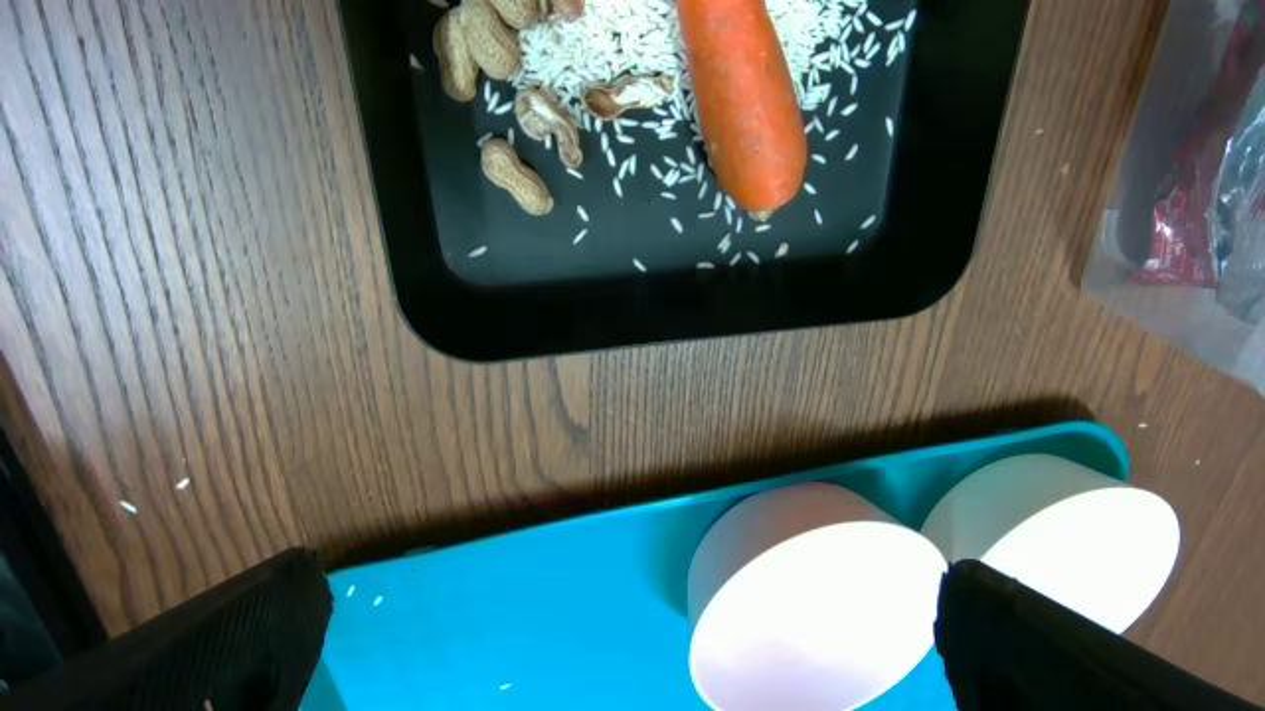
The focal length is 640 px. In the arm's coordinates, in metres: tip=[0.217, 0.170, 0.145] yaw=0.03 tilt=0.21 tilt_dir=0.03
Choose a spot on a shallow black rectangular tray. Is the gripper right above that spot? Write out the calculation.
Shallow black rectangular tray: pixel (560, 297)
Going straight down, the gripper lands at: (543, 269)
Gap right in the picture ≈ 0.006 m
Gap up in the picture ≈ -0.009 m
Picture right, in the arm's axes = (cos(yaw), sin(yaw)) = (cos(0.03), sin(0.03)) = (1.000, 0.030)
Picture up, in the arm's axes = (-sin(yaw), cos(yaw)) = (-0.030, 1.000)
Move = gap right × picture right + gap up × picture up = 0.006 × (1.000, 0.030) + (-0.009) × (-0.030, 1.000) = (0.006, -0.009) m
Target = tip + move = (0.217, 0.170) + (0.006, -0.009) = (0.223, 0.161) m
Distance to move = √(0.006² + (-0.009)²) = 0.011 m
Lined up (within 0.02 m)? 0.011 < 0.02, so yes
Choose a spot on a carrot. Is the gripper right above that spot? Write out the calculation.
Carrot: pixel (744, 87)
Going straight down, the gripper lands at: (543, 269)
Gap right in the picture ≈ 0.059 m
Gap up in the picture ≈ 0.061 m
Picture right, in the arm's axes = (cos(yaw), sin(yaw)) = (cos(0.03), sin(0.03)) = (1.000, 0.030)
Picture up, in the arm's axes = (-sin(yaw), cos(yaw)) = (-0.030, 1.000)
Move = gap right × picture right + gap up × picture up = 0.059 × (1.000, 0.030) + 0.061 × (-0.030, 1.000) = (0.057, 0.063) m
Target = tip + move = (0.217, 0.170) + (0.057, 0.063) = (0.274, 0.233) m
Distance to move = √(0.057² + 0.063²) = 0.085 m
Lined up (within 0.02 m)? 0.085 ≥ 0.02, so no
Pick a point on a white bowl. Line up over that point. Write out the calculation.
White bowl: pixel (1070, 530)
Going straight down, the gripper lands at: (543, 269)
Gap right in the picture ≈ 0.221 m
Gap up in the picture ≈ -0.118 m
Picture right, in the arm's axes = (cos(yaw), sin(yaw)) = (cos(0.03), sin(0.03)) = (1.000, 0.030)
Picture up, in the arm's axes = (-sin(yaw), cos(yaw)) = (-0.030, 1.000)
Move = gap right × picture right + gap up × picture up = 0.221 × (1.000, 0.030) + (-0.118) × (-0.030, 1.000) = (0.225, -0.111) m
Target = tip + move = (0.217, 0.170) + (0.225, -0.111) = (0.442, 0.059) m
Distance to move = √(0.225² + (-0.111)²) = 0.251 m
Lined up to begin with (within 0.02 m)? 0.251 ≥ 0.02, so no
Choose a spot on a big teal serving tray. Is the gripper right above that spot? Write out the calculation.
Big teal serving tray: pixel (524, 619)
Going straight down, the gripper lands at: (543, 269)
Gap right in the picture ≈ -0.018 m
Gap up in the picture ≈ -0.171 m
Picture right, in the arm's axes = (cos(yaw), sin(yaw)) = (cos(0.03), sin(0.03)) = (1.000, 0.030)
Picture up, in the arm's axes = (-sin(yaw), cos(yaw)) = (-0.030, 1.000)
Move = gap right × picture right + gap up × picture up = -0.018 × (1.000, 0.030) + (-0.171) × (-0.030, 1.000) = (-0.013, -0.172) m
Target = tip + move = (0.217, 0.170) + (-0.013, -0.172) = (0.204, -0.002) m
Distance to move = √((-0.013)² + (-0.172)²) = 0.172 m
Lined up (within 0.02 m)? 0.172 ≥ 0.02, so no
